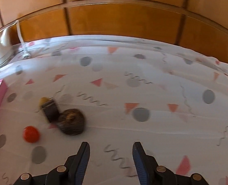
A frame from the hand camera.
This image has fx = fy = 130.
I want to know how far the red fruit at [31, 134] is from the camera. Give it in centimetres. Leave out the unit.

16.1

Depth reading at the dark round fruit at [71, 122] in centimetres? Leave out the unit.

17.7

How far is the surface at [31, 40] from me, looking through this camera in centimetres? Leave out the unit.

44.3

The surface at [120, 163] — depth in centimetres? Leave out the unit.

15.5

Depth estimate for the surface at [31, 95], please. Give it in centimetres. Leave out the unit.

24.6

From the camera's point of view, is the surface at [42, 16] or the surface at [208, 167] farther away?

surface at [42, 16]

